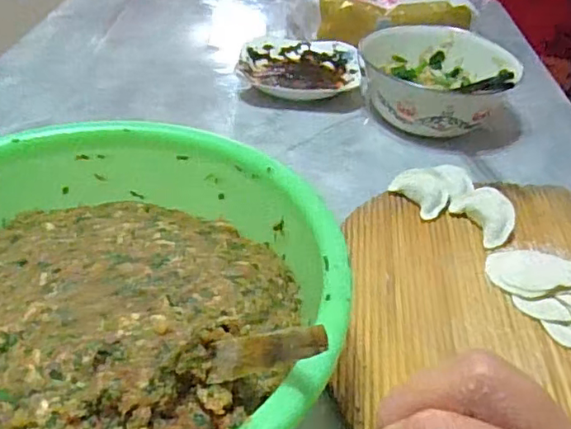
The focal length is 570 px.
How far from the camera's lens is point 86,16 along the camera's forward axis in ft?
3.276

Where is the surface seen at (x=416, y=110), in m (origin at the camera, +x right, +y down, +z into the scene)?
(0.158, -0.126, 0.695)

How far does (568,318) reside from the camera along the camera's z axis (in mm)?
470

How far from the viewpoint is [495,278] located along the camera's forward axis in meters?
0.512

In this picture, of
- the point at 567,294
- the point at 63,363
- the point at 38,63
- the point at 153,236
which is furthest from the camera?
the point at 38,63

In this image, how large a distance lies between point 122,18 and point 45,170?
0.606m

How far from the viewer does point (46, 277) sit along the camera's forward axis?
38.0 centimetres

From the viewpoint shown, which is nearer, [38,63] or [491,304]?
[491,304]

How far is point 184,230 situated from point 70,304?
0.104 metres

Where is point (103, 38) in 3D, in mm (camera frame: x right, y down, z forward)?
(-295, -286, 930)

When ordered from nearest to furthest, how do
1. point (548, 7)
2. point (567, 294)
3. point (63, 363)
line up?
point (63, 363), point (567, 294), point (548, 7)

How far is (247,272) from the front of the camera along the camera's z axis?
15.74 inches

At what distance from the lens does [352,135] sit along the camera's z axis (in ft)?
2.374

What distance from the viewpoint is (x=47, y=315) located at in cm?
35.4

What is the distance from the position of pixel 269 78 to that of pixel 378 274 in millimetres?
408

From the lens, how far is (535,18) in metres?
1.871

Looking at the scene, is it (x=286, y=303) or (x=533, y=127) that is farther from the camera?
(x=533, y=127)

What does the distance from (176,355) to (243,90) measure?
0.539 meters

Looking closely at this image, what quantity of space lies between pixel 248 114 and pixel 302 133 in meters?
0.083

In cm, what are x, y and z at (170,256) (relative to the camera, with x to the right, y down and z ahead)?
(-8.0, 3.0, 40.0)

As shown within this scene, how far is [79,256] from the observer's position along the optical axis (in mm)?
398

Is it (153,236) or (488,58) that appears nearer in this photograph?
(153,236)

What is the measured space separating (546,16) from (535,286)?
5.498ft
